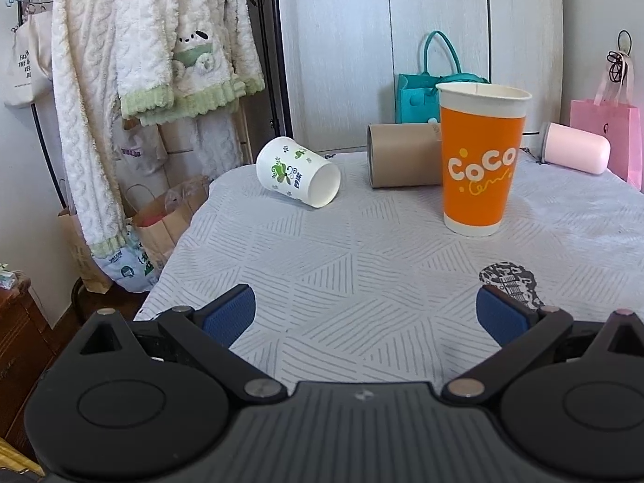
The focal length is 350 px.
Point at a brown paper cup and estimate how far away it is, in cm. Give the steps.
Pixel: (405, 153)
Edges: (403, 124), (406, 186)
Size in the image = √((406 − 403)² + (186 − 124)²) = 62 px
Real size ≈ 7.3 cm
Depth = focal length × real size / size in the image = 350 × 7.3 / 62 = 41.2 cm
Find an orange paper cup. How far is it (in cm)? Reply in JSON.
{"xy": [482, 118], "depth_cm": 25.9}
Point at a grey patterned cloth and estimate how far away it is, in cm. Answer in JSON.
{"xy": [363, 285], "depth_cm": 26.5}
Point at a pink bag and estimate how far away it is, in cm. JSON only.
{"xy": [614, 120], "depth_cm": 82.2}
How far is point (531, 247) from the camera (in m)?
0.295
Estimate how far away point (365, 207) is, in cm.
38.1
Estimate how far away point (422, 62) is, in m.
1.050
